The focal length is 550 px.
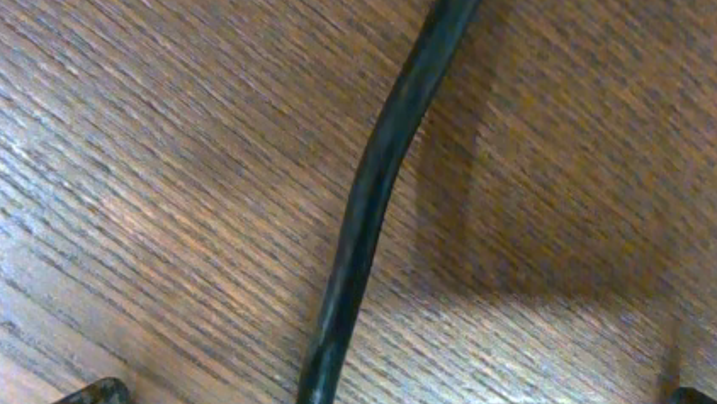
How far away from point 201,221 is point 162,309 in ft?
0.06

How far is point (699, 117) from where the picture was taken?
7.9 centimetres

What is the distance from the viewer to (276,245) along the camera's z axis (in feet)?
0.30

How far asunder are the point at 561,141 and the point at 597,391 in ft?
0.14

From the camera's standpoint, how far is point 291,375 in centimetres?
9.4

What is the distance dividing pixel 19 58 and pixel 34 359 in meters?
0.05

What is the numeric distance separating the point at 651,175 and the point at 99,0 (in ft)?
0.29

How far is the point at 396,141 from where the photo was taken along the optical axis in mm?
82

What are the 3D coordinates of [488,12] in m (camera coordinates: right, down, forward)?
(0.019, -0.028, 0.080)

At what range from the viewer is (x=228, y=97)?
0.09 meters

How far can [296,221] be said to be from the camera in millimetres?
89

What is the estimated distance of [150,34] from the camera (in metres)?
0.09

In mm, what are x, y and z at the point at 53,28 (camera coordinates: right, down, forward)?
(-46, -26, 89)

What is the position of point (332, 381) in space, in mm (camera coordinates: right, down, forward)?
(-4, 30, 91)

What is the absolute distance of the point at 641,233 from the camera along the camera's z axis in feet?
0.27

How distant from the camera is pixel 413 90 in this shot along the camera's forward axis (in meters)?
0.08

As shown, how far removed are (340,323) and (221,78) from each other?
0.04m
